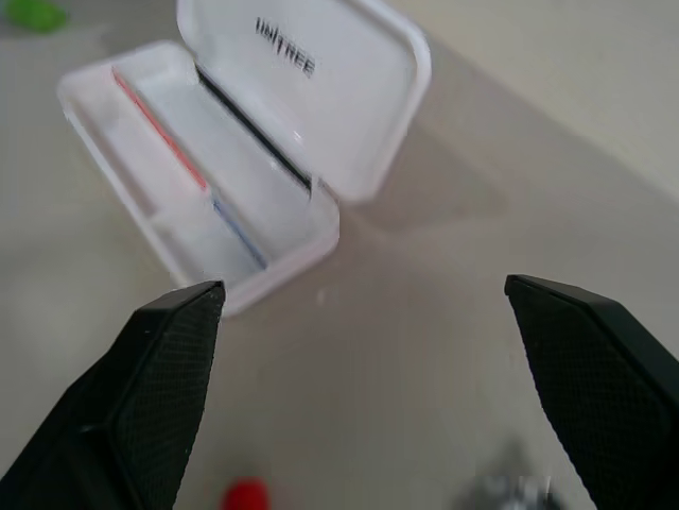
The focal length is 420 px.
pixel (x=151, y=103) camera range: 279 millimeters.
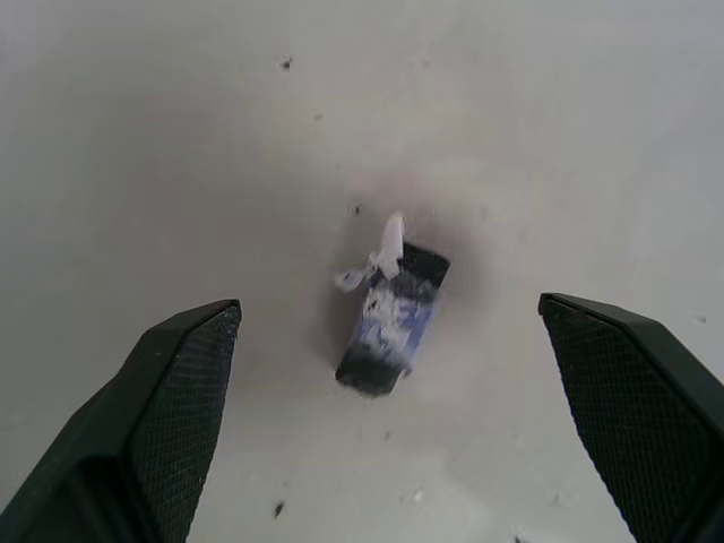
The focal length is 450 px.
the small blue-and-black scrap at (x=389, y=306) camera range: 110 millimeters.
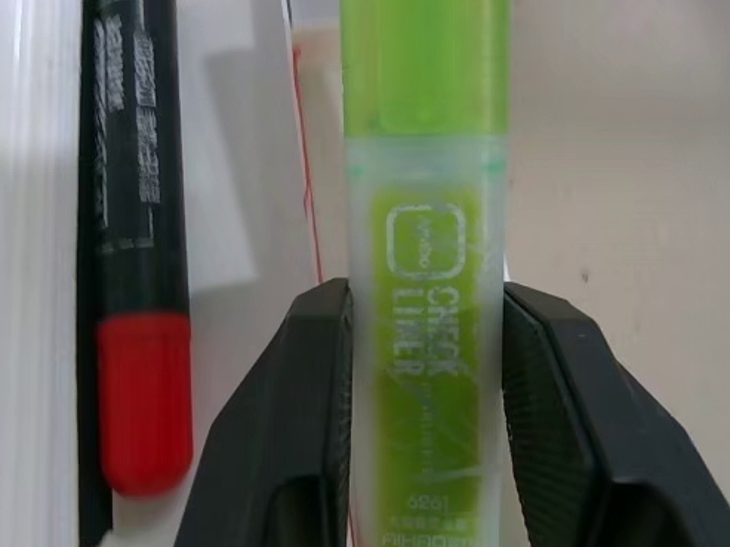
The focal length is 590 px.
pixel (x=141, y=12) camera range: 131 millimeters.
